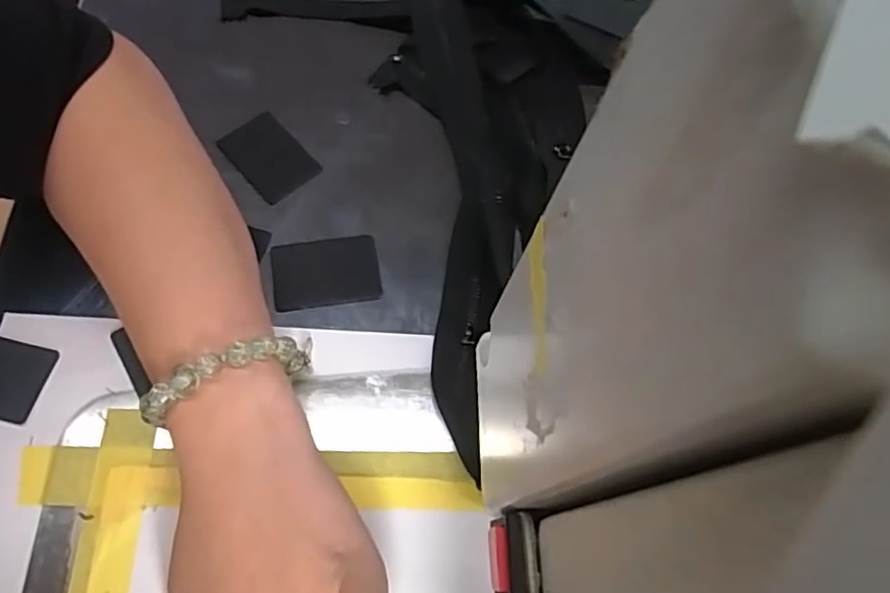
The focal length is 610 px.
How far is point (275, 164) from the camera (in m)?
0.330
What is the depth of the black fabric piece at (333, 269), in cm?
30.1
